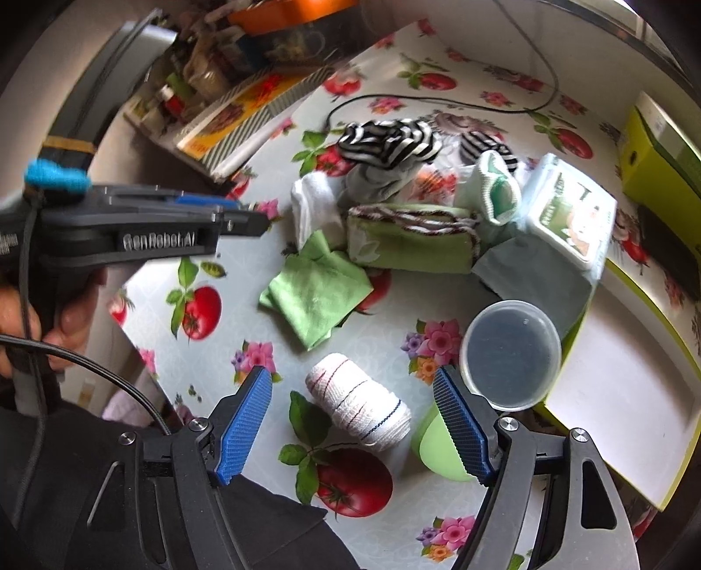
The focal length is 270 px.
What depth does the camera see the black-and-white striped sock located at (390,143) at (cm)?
Approx. 18.2 cm.
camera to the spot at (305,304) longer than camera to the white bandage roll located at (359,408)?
Yes.
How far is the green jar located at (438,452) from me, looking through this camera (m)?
Approx. 0.133 m.
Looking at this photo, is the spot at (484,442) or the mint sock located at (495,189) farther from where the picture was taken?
The mint sock located at (495,189).
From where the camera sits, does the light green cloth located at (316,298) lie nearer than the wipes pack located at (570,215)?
No.
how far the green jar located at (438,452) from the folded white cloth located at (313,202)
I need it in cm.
Approx. 24.6 cm.
